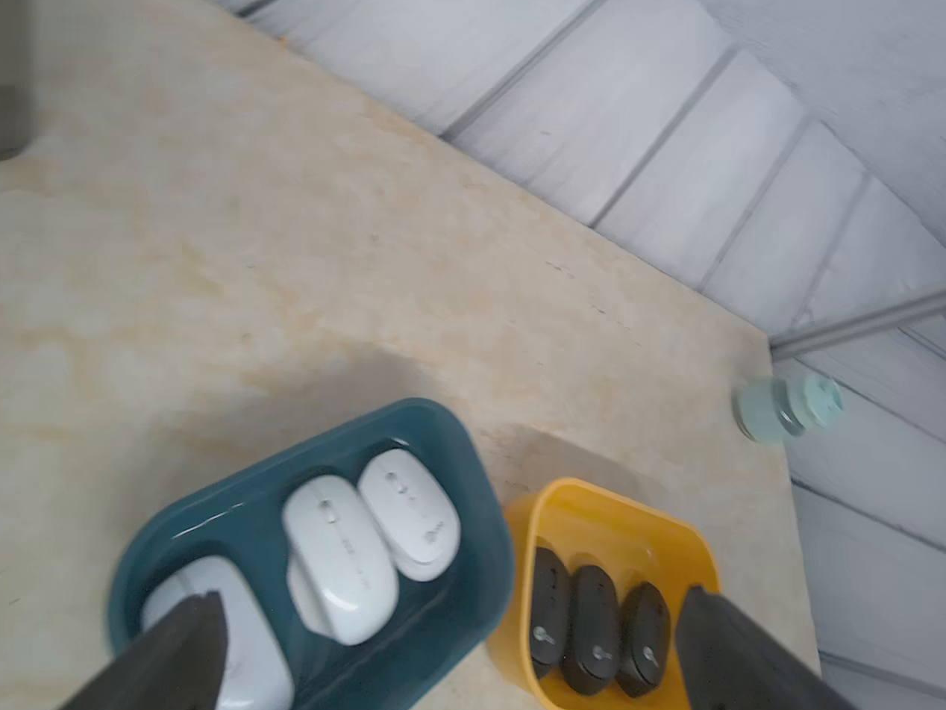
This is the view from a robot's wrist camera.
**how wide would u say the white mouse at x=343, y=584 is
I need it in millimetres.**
68 mm, roughly.

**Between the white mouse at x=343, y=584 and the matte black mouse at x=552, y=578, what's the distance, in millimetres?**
Just about 195 mm.

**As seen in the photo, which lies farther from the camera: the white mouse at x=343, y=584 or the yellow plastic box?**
The yellow plastic box.

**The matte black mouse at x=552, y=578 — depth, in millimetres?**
433 mm.

